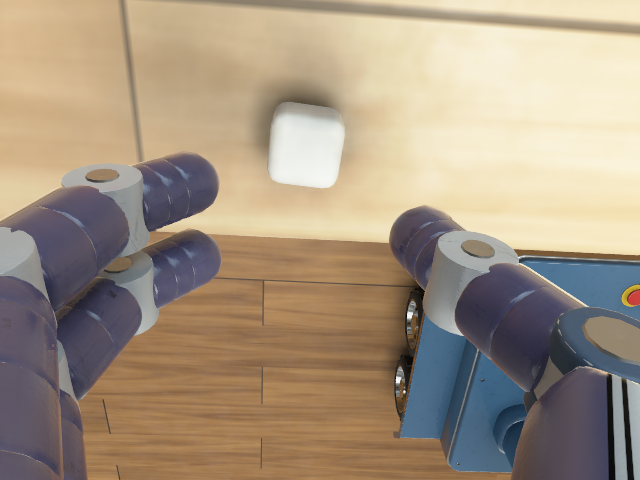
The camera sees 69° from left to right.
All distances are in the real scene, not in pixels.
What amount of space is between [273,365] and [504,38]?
1154 mm

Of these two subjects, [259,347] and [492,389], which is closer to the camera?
[492,389]

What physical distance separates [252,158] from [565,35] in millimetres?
144

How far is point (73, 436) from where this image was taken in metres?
0.075

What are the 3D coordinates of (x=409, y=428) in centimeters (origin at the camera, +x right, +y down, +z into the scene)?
(20.9, 43.9, 107.6)

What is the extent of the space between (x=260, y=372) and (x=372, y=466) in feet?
1.695

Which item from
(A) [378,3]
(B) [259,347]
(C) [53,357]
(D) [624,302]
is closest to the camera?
(C) [53,357]

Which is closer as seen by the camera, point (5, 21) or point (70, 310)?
point (70, 310)

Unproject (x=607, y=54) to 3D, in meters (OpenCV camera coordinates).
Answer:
(0.123, -0.079, 0.197)

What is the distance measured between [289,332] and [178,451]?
569mm

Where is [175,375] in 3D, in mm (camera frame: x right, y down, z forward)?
(-393, 369, 1256)

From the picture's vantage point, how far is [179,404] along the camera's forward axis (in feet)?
4.289

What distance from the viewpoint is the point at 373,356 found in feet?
4.069

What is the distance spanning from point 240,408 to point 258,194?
1223mm

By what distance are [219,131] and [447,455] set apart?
3.424ft

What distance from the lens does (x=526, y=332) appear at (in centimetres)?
8.7

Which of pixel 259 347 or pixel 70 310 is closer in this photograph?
pixel 70 310

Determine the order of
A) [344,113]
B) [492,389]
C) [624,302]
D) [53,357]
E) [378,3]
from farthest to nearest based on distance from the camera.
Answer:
[492,389] > [624,302] > [344,113] > [378,3] > [53,357]

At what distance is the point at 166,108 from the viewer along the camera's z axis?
204 millimetres

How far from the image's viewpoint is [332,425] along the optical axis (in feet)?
4.463

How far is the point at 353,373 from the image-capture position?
1.267 metres

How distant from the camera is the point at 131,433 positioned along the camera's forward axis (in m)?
1.358

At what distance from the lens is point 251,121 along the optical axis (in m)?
0.207
